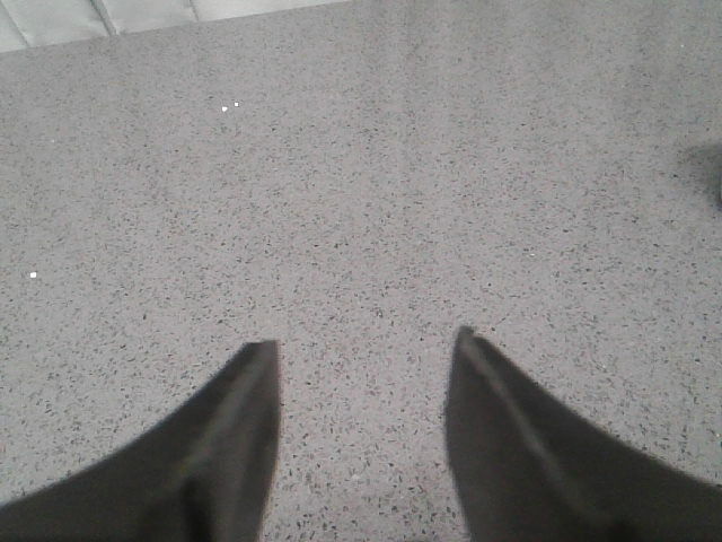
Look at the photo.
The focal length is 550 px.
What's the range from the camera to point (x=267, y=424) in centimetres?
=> 10.4 cm
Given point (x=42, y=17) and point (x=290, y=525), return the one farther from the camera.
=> Point (x=42, y=17)
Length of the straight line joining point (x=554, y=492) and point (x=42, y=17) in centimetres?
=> 68.7 cm
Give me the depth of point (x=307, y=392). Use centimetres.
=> 29.9 cm
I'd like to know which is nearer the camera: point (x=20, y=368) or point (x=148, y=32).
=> Point (x=20, y=368)
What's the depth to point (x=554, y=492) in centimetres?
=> 7.0 cm
